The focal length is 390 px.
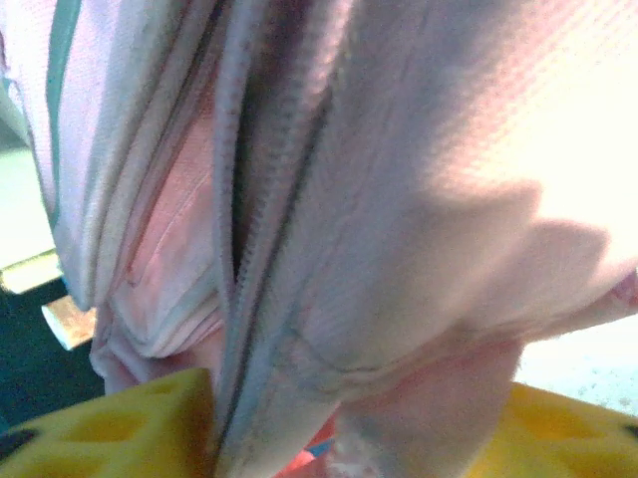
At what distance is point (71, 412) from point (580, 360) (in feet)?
0.508

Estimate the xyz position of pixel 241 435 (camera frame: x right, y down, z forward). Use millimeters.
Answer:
(-15, 36, 73)

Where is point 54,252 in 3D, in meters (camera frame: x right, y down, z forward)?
(-0.394, 0.014, 0.572)

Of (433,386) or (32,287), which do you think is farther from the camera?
(32,287)

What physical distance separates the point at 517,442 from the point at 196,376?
6.3cm

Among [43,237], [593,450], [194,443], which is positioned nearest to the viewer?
[593,450]

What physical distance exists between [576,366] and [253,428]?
0.413ft

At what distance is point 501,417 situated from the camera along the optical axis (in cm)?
6.6

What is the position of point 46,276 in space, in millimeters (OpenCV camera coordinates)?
(-405, 49, 570)

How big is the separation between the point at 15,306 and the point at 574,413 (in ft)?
2.921

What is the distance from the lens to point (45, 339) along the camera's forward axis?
0.723m

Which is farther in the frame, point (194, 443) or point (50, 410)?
point (50, 410)

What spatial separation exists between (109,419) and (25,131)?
574 mm

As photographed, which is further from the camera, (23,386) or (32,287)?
(23,386)

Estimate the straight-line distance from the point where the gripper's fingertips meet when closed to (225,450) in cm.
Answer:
2.7

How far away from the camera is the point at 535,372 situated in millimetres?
152

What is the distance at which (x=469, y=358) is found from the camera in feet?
0.219

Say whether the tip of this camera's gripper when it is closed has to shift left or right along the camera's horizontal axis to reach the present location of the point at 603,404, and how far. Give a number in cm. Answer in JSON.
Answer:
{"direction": "right", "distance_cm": 10.1}

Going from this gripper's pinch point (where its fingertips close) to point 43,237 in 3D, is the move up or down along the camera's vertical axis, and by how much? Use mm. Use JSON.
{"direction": "up", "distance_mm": 42}

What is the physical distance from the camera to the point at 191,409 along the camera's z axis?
79 mm

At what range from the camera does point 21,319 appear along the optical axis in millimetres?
712

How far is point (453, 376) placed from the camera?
0.064 meters

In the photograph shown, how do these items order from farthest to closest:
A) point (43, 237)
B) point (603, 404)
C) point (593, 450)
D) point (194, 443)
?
point (43, 237)
point (603, 404)
point (194, 443)
point (593, 450)

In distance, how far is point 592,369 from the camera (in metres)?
0.137

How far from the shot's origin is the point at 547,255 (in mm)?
63

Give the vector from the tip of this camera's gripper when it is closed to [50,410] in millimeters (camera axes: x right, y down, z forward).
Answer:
(-487, 267, 600)
